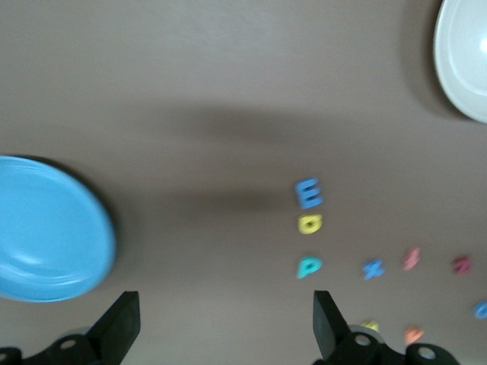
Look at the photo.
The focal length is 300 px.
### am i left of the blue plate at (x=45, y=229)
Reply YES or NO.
NO.

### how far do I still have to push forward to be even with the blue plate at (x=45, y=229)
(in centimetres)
20.4 centimetres.

